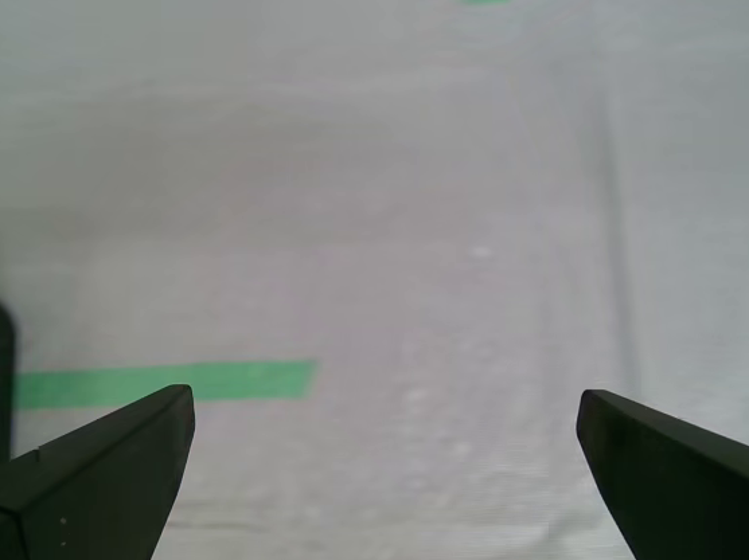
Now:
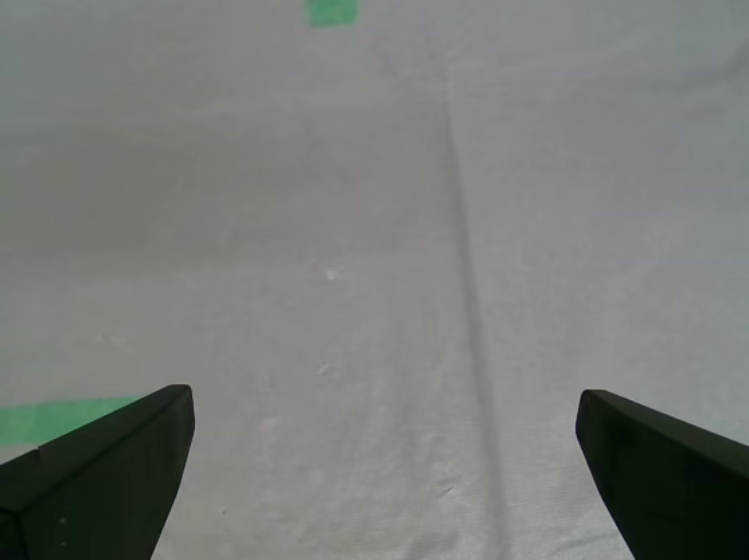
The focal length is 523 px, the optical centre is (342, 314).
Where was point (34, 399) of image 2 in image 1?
[186, 359]
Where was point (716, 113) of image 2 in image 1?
out of view
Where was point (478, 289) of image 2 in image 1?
[628, 271]
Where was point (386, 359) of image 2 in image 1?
[532, 337]
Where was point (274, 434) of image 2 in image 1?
[421, 405]
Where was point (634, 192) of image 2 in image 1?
out of view
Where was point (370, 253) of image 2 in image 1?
[517, 230]
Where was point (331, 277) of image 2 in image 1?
[477, 253]
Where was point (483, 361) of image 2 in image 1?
[631, 345]
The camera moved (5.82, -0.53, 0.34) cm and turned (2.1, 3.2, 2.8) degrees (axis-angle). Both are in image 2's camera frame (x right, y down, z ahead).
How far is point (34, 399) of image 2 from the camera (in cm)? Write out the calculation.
Same point in image 1: (186, 359)
Lens distortion: small
Without the rotation = (186, 359) rotated by (-2.1, -3.2, -2.8) degrees = (156, 388)
Shift in x = 156 - 34 = 122 px
Pixels from centre = 156 - 342 = -186 px
Depth = (focal length × move right - pixels from centre × move ahead) / shift = (523 × 5.82 - (-186) × 0.34) / 122 = (3043.86 - (-63.24)) / 122 = 3107.1 / 122 = 25.5 cm
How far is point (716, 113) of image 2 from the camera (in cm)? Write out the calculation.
Same point in image 1: out of view, so can't triangulate
Estimated depth ≈ 28.2 cm
